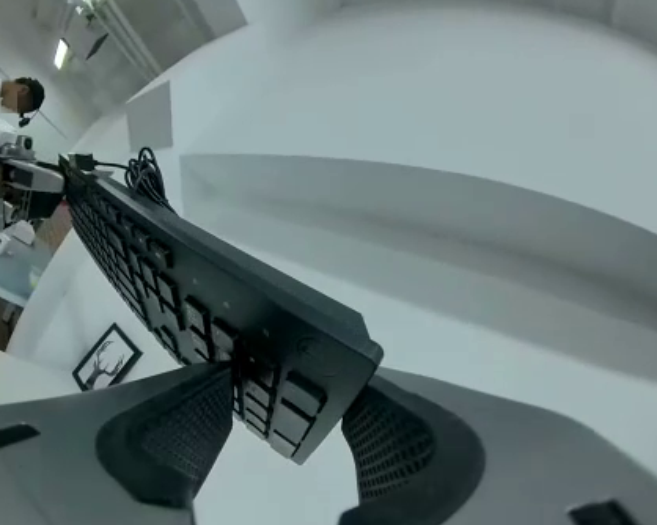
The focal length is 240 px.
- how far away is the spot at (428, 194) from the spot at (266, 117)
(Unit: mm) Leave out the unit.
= 437
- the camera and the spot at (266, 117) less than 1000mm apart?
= yes
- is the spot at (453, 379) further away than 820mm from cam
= no
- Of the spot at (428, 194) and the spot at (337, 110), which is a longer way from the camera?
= spot at (337, 110)
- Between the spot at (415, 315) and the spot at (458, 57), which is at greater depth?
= spot at (458, 57)
